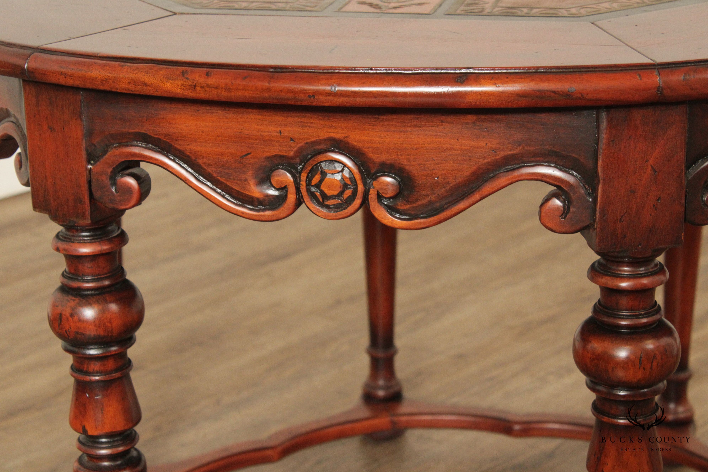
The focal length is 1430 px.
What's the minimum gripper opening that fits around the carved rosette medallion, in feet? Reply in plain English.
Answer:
About 0.2 ft.
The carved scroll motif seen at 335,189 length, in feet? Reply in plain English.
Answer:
1.5 ft, roughly.
